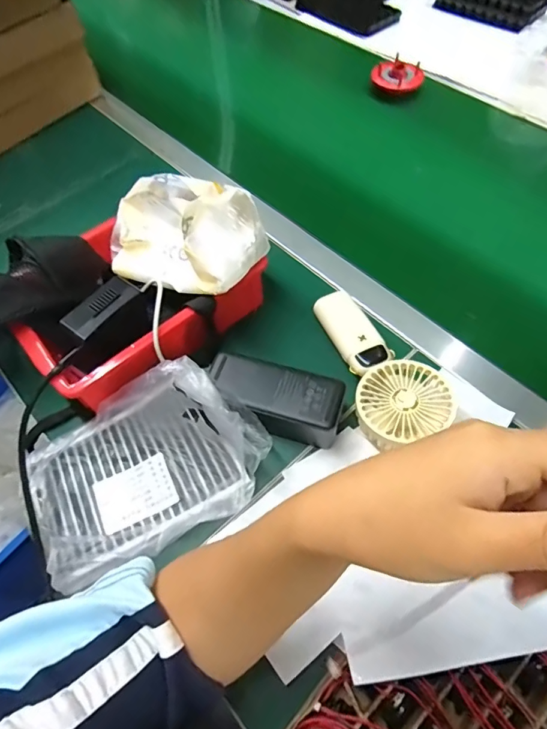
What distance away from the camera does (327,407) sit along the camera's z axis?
40.2cm

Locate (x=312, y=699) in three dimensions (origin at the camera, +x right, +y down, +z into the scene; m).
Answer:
(0.026, 0.226, 0.304)

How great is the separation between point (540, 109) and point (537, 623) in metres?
0.729

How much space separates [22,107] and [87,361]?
0.566 metres

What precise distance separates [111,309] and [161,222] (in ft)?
0.386

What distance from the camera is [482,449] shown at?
0.527ft

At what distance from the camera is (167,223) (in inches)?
18.32

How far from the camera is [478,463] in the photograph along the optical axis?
15.9 cm

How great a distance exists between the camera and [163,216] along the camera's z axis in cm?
46.7

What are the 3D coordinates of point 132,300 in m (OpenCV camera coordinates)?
(-0.134, -0.061, 0.427)

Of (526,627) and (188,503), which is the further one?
(188,503)

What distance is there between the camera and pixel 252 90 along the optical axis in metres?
1.413

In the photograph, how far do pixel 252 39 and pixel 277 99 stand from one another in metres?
0.212

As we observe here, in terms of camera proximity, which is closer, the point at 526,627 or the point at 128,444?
the point at 526,627

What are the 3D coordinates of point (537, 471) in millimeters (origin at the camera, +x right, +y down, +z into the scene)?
(93, 38, 158)

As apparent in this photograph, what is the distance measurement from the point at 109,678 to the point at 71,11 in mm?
930

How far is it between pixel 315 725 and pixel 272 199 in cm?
167.3

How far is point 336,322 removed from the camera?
0.477 m

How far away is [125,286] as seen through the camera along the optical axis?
1.427ft

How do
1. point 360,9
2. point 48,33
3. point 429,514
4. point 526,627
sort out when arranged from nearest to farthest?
point 429,514 < point 526,627 < point 48,33 < point 360,9

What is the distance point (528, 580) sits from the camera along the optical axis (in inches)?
6.79

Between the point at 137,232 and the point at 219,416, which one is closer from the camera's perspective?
the point at 219,416

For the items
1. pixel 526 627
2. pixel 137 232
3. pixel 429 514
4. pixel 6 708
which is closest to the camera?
pixel 429 514
